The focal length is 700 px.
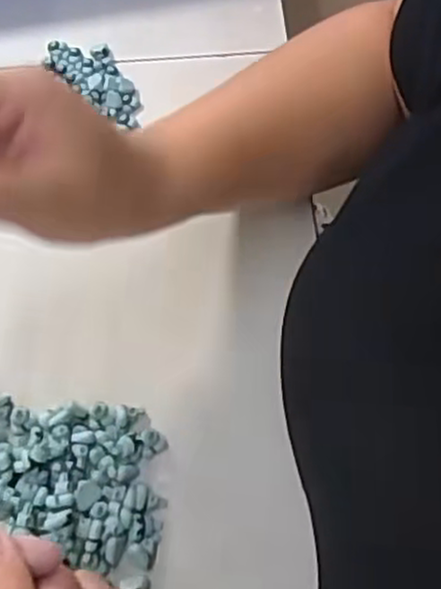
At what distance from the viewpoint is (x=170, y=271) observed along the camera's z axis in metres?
0.382

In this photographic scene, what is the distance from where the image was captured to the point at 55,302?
1.255 ft

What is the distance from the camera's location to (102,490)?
1.106 ft

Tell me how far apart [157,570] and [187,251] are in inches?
5.73

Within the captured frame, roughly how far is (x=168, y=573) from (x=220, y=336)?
0.107 metres

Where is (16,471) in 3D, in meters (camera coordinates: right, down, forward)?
(-0.092, 0.075, 0.339)

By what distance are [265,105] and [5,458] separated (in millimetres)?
202

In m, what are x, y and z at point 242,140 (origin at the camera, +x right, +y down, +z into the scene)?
(0.010, -0.074, 0.326)

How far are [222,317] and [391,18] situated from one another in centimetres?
18.3

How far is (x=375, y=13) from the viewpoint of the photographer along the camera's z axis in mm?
364

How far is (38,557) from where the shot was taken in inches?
10.31

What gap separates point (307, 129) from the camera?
341 millimetres

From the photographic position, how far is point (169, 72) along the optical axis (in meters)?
0.442

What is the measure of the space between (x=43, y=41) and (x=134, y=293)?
0.192 metres

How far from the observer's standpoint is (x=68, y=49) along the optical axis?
437mm

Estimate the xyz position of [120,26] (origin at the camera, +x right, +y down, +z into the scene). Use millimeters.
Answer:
(-68, -182, 447)

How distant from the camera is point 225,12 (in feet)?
1.486
